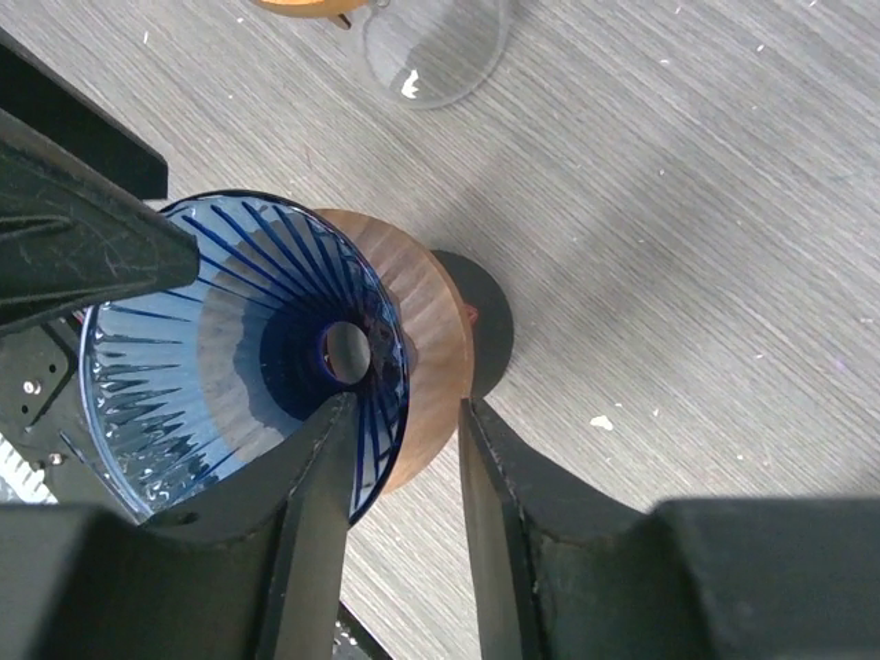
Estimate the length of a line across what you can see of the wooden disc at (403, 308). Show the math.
Actual size: about 7.7 cm
Endpoints: (383, 221), (438, 452)
Apparent size = sqrt((438 - 383)^2 + (452 - 221)^2) = 237 px
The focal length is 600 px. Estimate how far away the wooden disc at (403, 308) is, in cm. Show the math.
Depth = focal length * actual size / apparent size = 600 * 7.7 / 237 = 19.5 cm
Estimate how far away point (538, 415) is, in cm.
32.3
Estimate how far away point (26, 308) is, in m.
0.14
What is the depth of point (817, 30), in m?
0.27
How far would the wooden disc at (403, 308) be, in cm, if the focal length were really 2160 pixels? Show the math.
Depth = focal length * actual size / apparent size = 2160 * 7.7 / 237 = 70.2 cm
